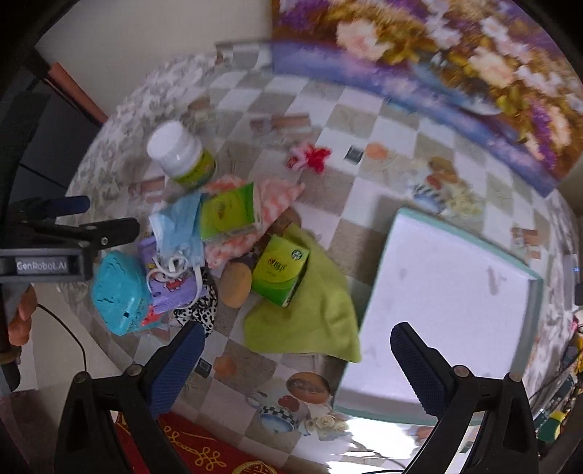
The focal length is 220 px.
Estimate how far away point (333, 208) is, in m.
0.262
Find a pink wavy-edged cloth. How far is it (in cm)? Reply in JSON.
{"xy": [278, 193], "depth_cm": 25.3}
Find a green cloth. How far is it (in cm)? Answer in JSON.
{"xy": [319, 319], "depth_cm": 22.4}
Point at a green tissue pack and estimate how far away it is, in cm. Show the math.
Pixel: (280, 269)
Opposite edges: (265, 298), (293, 243)
Apparent span = sqrt((293 - 265)^2 + (298 - 243)^2) = 62 px
Physical span: about 6.4 cm
Distance = focal length * physical span / apparent span = 220 * 6.4 / 62 = 22.7 cm
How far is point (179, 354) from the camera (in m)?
0.076
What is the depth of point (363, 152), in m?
0.270
